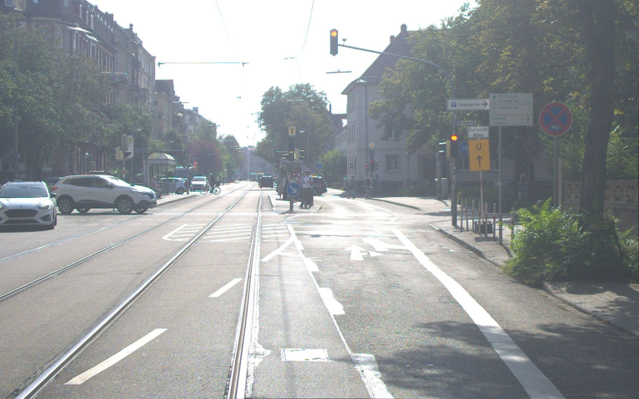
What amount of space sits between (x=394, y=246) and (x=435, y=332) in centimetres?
1491

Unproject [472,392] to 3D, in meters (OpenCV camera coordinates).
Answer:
(1.14, 1.44, 8.38)

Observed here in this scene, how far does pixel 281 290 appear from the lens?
602 inches

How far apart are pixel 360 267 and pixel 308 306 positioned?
6564mm

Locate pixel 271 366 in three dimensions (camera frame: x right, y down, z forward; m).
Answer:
(-0.37, 1.38, 9.26)

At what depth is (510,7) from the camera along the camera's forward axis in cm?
4927

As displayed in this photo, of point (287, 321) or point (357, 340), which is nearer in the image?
point (357, 340)

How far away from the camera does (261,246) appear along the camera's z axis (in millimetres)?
24922

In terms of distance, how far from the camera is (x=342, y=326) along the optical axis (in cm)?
1190

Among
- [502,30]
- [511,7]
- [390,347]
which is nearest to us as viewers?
[390,347]

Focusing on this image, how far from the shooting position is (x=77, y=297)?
14369mm

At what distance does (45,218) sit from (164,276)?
57.0 ft

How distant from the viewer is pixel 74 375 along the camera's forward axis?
8737 mm

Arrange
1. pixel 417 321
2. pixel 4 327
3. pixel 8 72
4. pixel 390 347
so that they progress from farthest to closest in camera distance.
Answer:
pixel 8 72
pixel 417 321
pixel 4 327
pixel 390 347

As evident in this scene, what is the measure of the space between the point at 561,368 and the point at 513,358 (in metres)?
0.54

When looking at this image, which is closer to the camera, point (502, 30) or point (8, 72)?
point (502, 30)

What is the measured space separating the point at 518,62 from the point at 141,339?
39.5 meters

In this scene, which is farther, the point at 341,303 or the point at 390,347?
the point at 341,303

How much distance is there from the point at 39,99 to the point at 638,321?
2397 inches

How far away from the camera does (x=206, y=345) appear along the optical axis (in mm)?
10274

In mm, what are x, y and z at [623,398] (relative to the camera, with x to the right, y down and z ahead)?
(2259, 1491, 8408)

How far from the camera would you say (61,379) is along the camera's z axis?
8835 millimetres

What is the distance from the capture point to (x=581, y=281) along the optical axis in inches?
675
